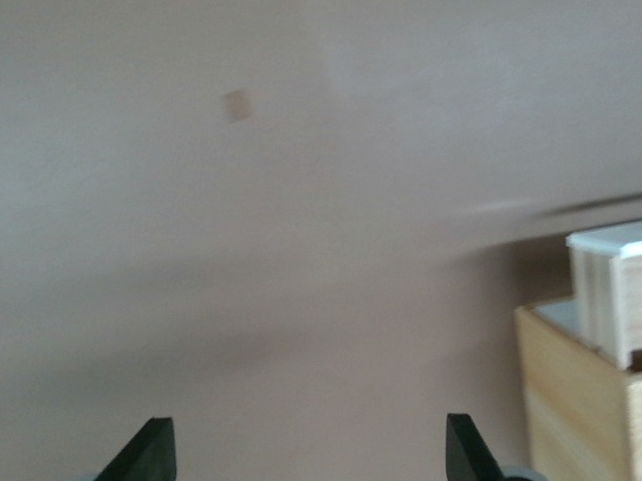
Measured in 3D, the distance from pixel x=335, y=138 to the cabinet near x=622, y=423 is 368 mm.
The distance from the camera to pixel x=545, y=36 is 478 mm.
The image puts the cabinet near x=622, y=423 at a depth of 343 mm.
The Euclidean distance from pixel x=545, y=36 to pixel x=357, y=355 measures 407 mm.
